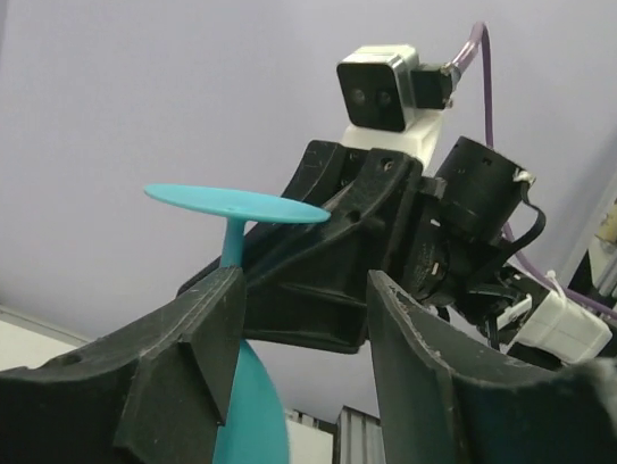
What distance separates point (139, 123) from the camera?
72.2 cm

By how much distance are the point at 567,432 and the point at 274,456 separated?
16.3 cm

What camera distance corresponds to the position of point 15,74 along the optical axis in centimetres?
70.4

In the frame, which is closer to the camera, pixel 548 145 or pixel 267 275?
pixel 267 275

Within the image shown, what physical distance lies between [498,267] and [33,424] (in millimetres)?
296

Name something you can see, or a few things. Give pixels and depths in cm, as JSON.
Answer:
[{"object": "stem", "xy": [231, 247], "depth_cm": 17.4}]

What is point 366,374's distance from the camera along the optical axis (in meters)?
0.833

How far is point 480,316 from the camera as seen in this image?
1.001ft

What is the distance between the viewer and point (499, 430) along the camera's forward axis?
0.047 metres

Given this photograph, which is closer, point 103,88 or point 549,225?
point 103,88

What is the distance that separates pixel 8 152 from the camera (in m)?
0.749

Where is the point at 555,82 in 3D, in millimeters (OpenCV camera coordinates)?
(404, -245, 711)

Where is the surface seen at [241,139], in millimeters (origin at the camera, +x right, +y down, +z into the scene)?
(-110, -152, 730)

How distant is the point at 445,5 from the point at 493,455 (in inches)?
29.68

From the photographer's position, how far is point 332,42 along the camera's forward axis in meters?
0.687

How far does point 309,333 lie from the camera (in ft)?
0.662

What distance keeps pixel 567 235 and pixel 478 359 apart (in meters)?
0.852

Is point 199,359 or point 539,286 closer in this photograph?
point 199,359
